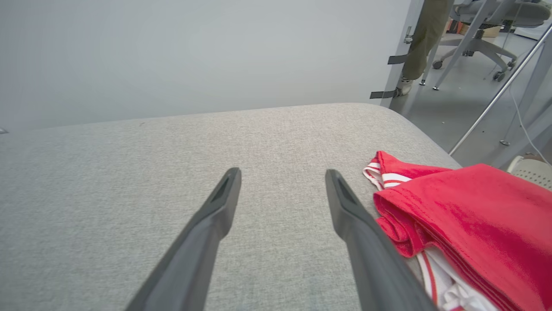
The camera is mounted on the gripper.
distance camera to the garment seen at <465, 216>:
16.8 centimetres
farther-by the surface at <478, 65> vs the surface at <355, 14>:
122.9 centimetres
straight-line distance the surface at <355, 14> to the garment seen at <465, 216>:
45.7 centimetres
